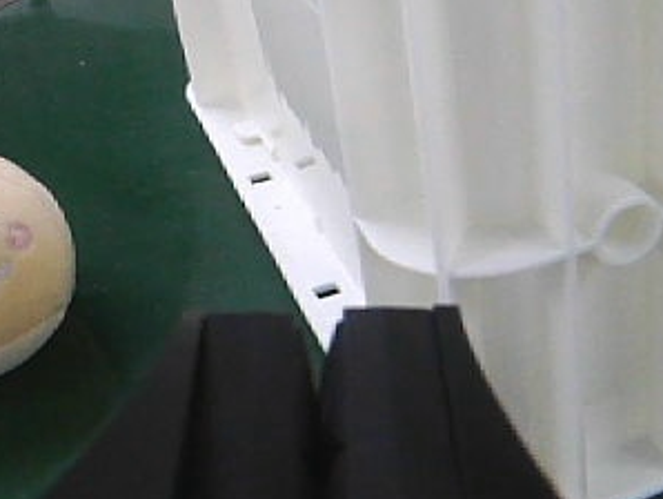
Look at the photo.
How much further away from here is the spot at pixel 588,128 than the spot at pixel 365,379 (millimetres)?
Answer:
approximately 128mm
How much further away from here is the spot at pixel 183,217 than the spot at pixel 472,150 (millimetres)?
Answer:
approximately 196mm
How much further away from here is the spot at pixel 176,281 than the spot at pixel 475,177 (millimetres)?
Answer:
approximately 159mm
